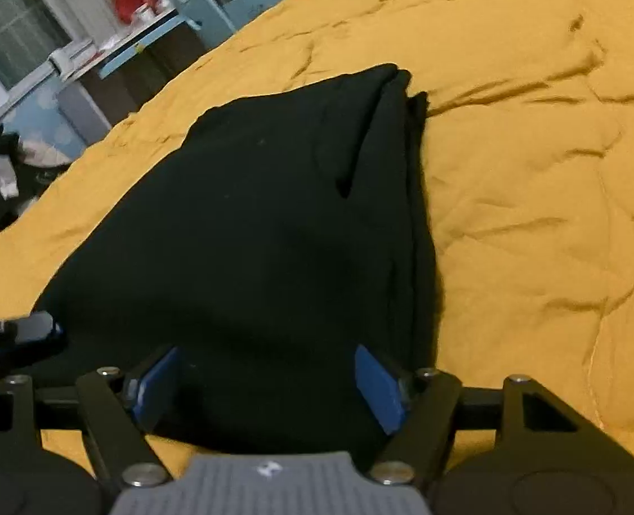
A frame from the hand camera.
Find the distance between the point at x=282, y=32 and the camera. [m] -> The point at x=282, y=32 sits about 0.733m away.
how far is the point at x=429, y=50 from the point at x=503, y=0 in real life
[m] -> My estimate is 0.166m.
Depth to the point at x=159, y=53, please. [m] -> Around 2.429m.
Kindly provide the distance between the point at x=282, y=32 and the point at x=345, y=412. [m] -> The distance is about 0.777m.
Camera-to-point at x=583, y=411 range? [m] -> Somewhere near 0.111m.
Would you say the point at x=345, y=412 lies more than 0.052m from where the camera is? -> Yes.
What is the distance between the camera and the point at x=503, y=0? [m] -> Its depth is about 0.414m.
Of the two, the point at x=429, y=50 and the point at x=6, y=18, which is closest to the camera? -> The point at x=429, y=50 is nearer.
